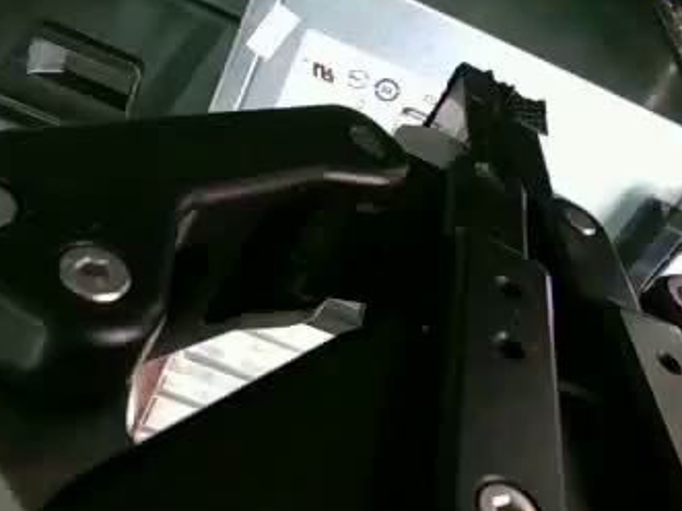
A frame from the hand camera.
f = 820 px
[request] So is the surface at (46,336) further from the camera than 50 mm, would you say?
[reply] Yes.
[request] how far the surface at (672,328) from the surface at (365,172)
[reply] 4.4 cm.
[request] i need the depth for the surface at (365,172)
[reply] 10.7 cm.
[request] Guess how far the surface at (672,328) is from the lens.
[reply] 10.0 cm.
